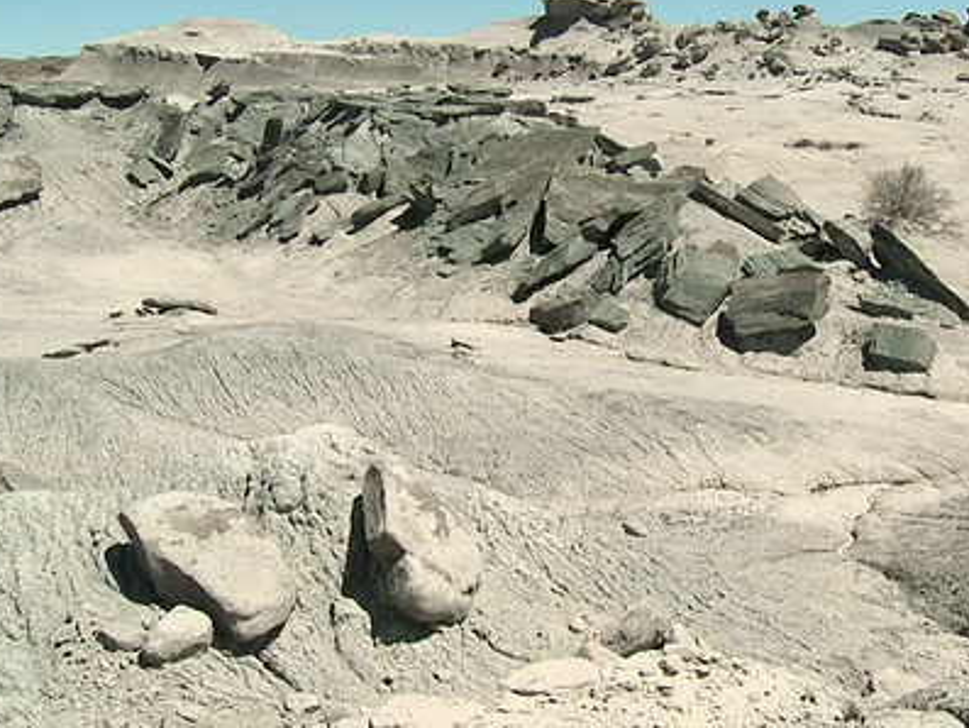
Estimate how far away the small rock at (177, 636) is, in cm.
467.2
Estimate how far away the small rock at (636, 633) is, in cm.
534.0
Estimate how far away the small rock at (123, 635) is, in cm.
464.8
